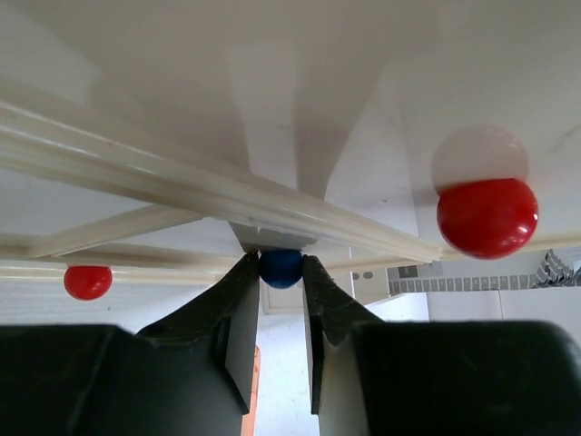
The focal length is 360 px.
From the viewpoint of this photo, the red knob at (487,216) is seventy-two millimetres away.
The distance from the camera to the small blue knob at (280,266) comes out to one hundred thirty-nine millimetres.
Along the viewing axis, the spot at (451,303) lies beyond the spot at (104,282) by five hundred ninety-three millimetres.
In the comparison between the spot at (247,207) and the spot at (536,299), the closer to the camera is the spot at (247,207).
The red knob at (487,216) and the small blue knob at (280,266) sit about eighty-three millimetres from each other.
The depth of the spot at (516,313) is six hundred eighty-four millimetres.
